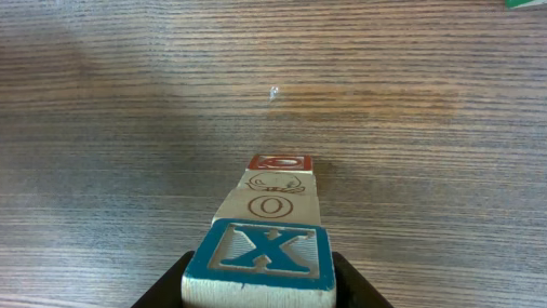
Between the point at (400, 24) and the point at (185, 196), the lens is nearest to the point at (400, 24).
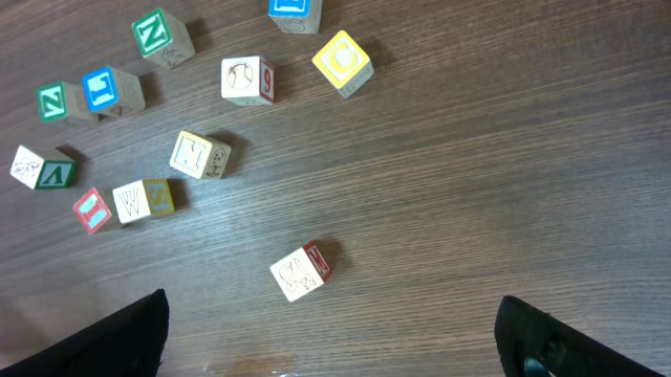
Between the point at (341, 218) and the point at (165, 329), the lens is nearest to the point at (165, 329).
